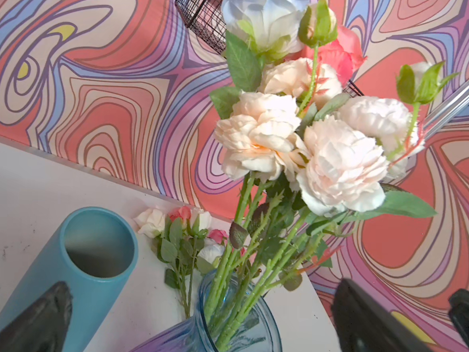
Q1. Which horizontal direction in the frame leads the white flower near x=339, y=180 to the teal ceramic cylinder?
A1. left

Q2. With respect to the image's vertical axis, is the white flower displaced down or up from the teal ceramic cylinder?
A2. up

